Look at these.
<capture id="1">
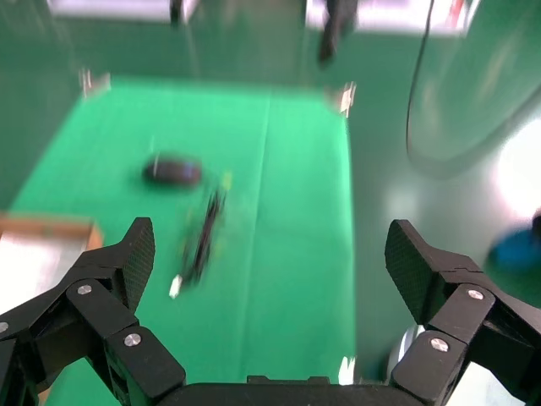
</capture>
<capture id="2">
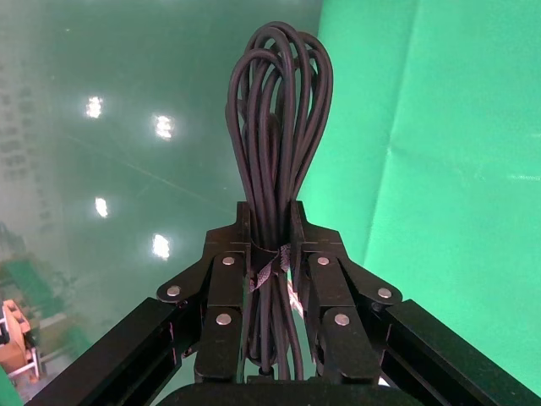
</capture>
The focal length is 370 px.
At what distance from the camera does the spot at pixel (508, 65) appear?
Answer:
Roughly 28.8 centimetres
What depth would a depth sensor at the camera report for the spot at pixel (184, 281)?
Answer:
Roughly 11.3 centimetres
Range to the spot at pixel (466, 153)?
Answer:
Roughly 31.8 centimetres
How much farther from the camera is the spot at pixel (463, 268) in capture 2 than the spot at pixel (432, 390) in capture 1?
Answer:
26.4 centimetres
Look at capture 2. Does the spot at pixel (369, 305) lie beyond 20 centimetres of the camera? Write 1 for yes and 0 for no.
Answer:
0
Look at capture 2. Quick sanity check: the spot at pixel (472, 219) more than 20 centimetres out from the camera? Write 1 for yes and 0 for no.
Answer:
1
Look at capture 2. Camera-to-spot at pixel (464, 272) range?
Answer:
Roughly 34.0 centimetres
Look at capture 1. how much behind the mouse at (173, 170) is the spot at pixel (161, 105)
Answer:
Roughly 9.8 centimetres
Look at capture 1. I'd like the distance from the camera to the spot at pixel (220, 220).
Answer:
Roughly 51.6 centimetres
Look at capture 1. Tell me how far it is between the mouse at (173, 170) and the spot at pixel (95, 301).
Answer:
Roughly 44.5 centimetres
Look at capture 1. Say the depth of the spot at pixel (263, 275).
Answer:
Roughly 47.8 centimetres
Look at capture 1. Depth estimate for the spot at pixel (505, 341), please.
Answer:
Roughly 10.2 centimetres
